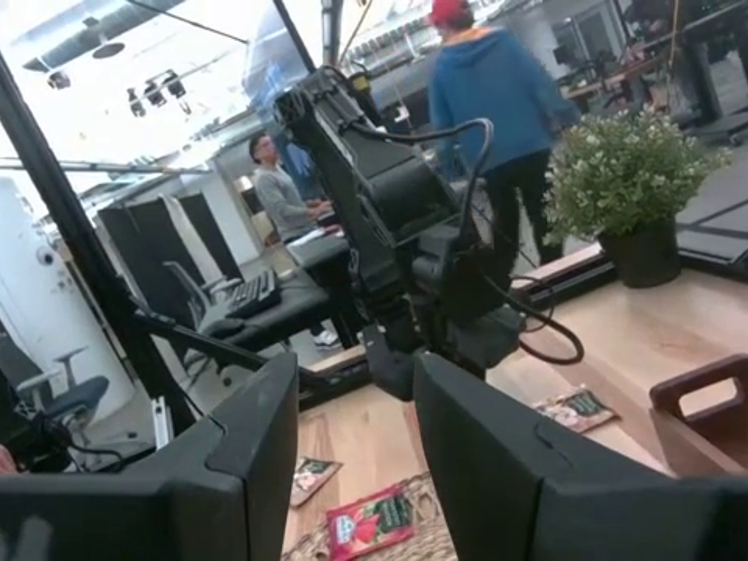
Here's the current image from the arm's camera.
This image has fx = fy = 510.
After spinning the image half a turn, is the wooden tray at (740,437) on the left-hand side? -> yes
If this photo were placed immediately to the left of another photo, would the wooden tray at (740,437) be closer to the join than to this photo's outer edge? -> yes
